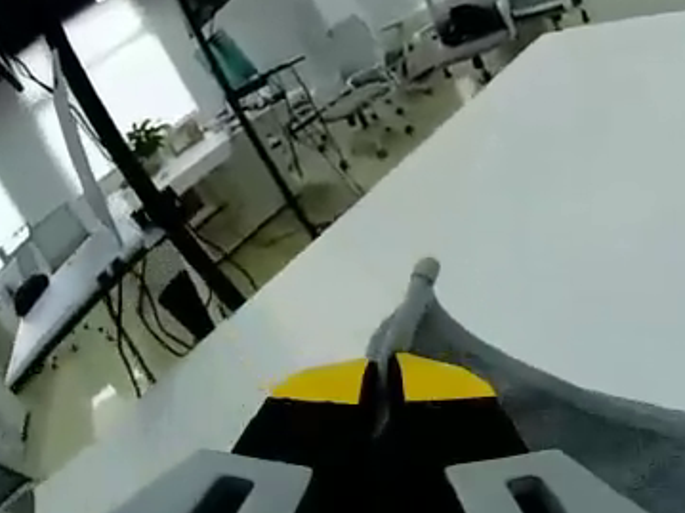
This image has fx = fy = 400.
measured depth of the spot at (x=626, y=287) (m)	0.211
measured depth of the spot at (x=571, y=157) (m)	0.343
measured depth of the spot at (x=634, y=359) (m)	0.176
measured depth of the spot at (x=649, y=145) (m)	0.282
measured depth of the spot at (x=145, y=92) (m)	3.822
measured depth of the spot at (x=98, y=369) (m)	2.582
range the spot at (x=98, y=369) to the spot at (x=571, y=157) (m)	3.197
lens-to-spot at (x=594, y=494) distance (m)	0.048
